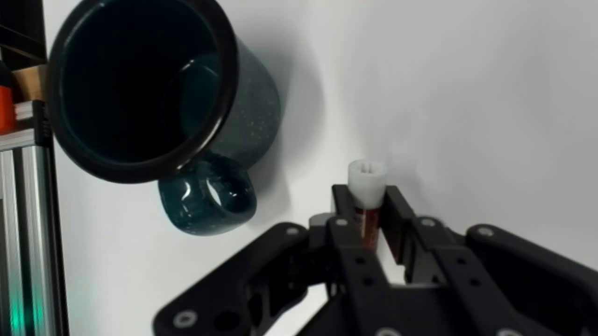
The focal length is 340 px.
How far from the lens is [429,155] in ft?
0.720

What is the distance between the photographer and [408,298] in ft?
0.295

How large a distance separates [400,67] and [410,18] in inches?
1.33

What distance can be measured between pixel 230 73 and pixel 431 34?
0.144m

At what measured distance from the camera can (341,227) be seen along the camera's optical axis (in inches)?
4.86

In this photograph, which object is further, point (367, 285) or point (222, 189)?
point (222, 189)

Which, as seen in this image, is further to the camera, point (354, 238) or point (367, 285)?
point (354, 238)

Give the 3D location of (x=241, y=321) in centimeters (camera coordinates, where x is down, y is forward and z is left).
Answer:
(3.8, 8.5, 1.5)

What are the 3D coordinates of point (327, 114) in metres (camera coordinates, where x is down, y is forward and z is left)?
(-0.038, 0.235, -0.018)

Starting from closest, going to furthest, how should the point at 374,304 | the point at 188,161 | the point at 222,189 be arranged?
the point at 374,304 → the point at 188,161 → the point at 222,189

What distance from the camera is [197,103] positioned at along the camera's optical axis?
24.0cm

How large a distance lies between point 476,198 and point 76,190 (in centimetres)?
29.5

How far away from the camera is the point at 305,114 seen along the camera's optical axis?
238 mm

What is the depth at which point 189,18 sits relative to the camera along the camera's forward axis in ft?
0.619

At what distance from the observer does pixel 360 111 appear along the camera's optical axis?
0.755 ft

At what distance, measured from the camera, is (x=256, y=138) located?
21.4 cm

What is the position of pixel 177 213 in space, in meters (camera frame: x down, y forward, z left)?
(0.022, 0.168, 0.061)

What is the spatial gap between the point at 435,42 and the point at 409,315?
193mm

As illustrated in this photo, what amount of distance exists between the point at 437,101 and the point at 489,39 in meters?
0.049

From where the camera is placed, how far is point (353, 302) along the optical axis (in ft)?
0.256

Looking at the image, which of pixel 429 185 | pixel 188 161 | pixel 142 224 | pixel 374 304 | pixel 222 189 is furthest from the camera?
pixel 142 224

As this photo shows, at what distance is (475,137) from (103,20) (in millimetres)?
223

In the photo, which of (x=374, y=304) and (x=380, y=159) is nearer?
(x=374, y=304)
